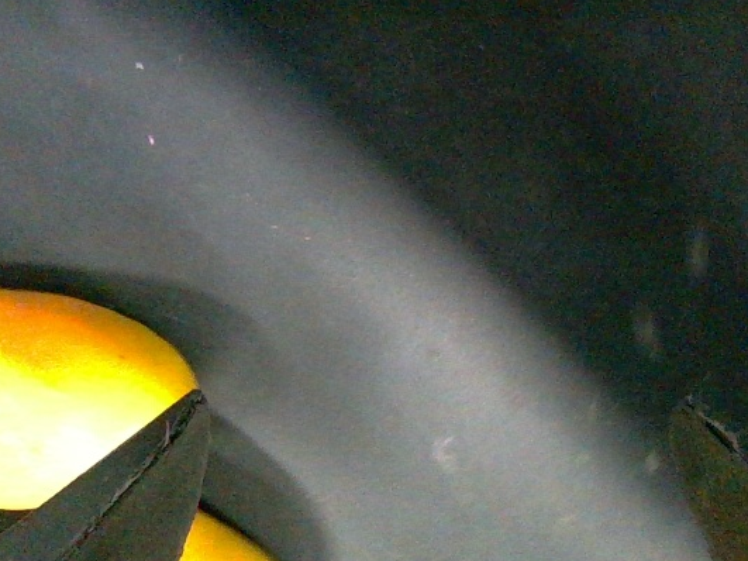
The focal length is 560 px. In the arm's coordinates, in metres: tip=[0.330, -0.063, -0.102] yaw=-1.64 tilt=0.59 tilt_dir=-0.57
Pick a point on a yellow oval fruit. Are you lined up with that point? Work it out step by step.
Yellow oval fruit: pixel (52, 377)
Going straight down, the gripper lands at: (327, 347)
Gap right in the image ~ -0.075 m
Gap up in the image ~ -0.001 m
Image right, in the arm's axes = (cos(yaw), sin(yaw)) = (cos(-1.64), sin(-1.64)) = (-0.069, -0.998)
Image up, in the arm's axes = (-sin(yaw), cos(yaw)) = (0.998, -0.069)
Move = gap right * image right + gap up * image up = -0.075 * (-0.069, -0.998) + (-0.001) * (0.998, -0.069) = (0.004, 0.075) m
Goal = tip + move = (0.330, -0.063) + (0.004, 0.075) = (0.334, 0.012) m
Distance to move = sqrt(0.004**2 + 0.075**2) = 0.075 m
Lined up (within 0.02 m)? 0.075 >= 0.02, so no
